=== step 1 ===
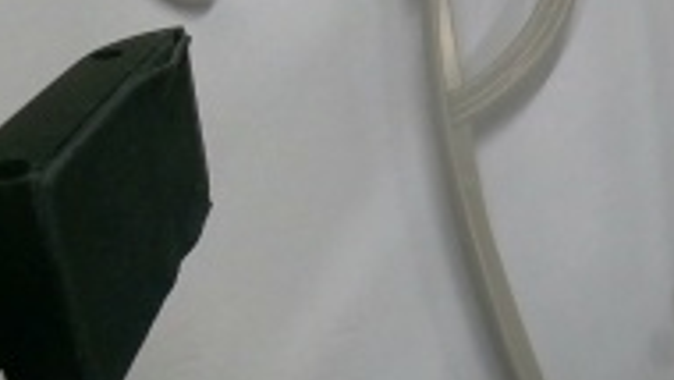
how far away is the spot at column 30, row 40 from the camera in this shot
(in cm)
About 21.7 centimetres.
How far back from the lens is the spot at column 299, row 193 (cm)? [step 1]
20.9 centimetres, roughly.
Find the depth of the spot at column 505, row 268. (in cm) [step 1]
Depth: 20.7 centimetres.
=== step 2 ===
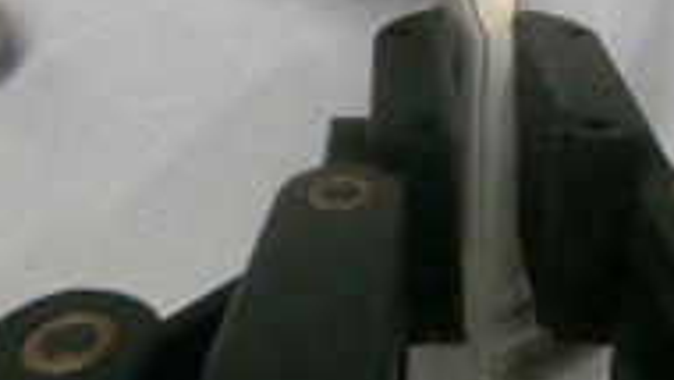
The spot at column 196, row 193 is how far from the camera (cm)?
10.9 centimetres.
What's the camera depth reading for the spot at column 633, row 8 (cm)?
Roughly 11.3 centimetres.
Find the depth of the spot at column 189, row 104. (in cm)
Somewhere near 11.1 centimetres.
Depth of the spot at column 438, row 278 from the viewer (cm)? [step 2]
About 7.7 centimetres from the camera.
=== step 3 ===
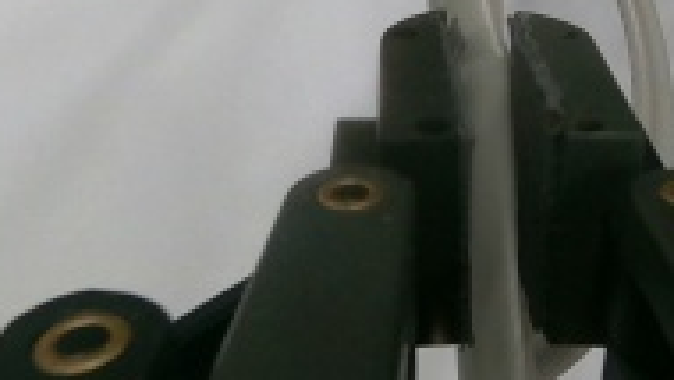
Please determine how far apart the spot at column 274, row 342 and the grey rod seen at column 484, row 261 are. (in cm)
Best guess: 3.7 centimetres.
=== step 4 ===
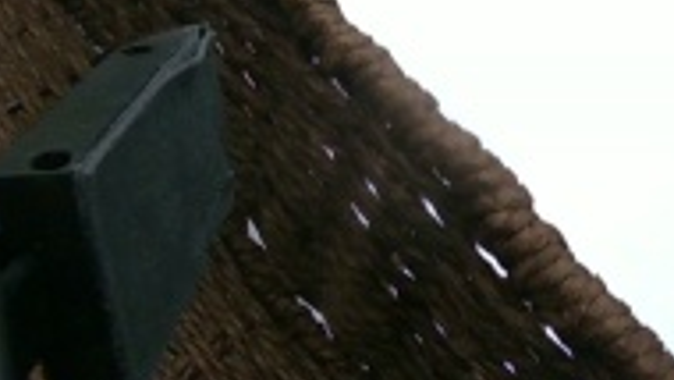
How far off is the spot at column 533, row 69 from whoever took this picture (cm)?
29.6 centimetres.
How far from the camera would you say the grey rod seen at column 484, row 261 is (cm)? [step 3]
The depth is 9.0 centimetres.
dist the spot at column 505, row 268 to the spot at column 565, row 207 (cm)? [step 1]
roughly 2.6 centimetres
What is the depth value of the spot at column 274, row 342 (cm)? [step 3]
Maybe 6.0 centimetres.
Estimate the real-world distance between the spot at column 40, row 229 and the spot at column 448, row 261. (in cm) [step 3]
Just about 18.9 centimetres.
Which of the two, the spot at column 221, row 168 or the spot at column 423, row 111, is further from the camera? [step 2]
The spot at column 221, row 168 is more distant.
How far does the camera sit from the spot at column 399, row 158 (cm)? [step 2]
Somewhere near 7.6 centimetres.
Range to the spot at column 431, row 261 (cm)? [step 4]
Looks like 14.8 centimetres.
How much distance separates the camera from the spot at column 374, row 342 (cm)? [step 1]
About 19.9 centimetres from the camera.
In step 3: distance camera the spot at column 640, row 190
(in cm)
The camera is 7.5 centimetres from the spot at column 640, row 190.
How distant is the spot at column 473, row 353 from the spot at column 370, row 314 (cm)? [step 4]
Just about 4.1 centimetres.
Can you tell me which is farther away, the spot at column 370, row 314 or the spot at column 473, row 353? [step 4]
It's the spot at column 370, row 314.
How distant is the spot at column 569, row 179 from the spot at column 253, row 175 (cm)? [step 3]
Roughly 18.3 centimetres.
